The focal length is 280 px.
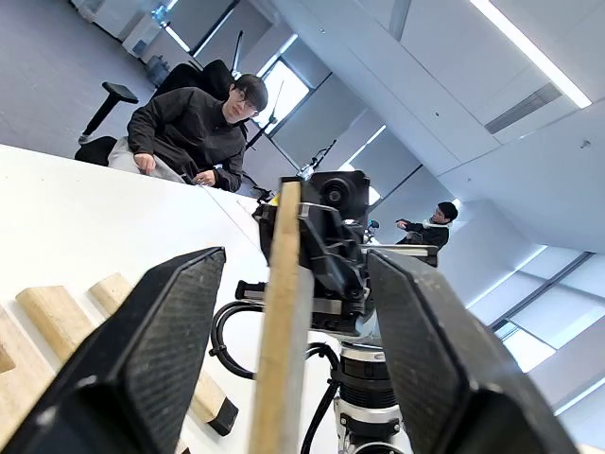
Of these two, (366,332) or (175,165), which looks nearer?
(366,332)

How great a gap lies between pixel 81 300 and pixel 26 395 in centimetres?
13.9

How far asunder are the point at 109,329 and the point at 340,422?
29.3cm

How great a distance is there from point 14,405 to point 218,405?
205 millimetres

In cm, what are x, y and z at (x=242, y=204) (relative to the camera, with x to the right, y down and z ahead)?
(-24.3, -15.3, 117.0)

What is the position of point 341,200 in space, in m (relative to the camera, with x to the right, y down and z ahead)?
(0.031, -0.032, 0.221)

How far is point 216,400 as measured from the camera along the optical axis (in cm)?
35.8

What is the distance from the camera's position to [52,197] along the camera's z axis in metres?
0.404

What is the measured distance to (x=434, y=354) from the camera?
57mm

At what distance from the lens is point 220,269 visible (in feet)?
0.320

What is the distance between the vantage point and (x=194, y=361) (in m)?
0.078

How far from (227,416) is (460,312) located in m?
0.378

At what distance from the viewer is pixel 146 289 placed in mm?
65

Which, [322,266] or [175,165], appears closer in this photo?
[322,266]

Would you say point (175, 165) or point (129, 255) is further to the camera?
point (175, 165)

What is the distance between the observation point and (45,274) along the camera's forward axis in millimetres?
316

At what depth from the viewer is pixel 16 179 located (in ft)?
1.229

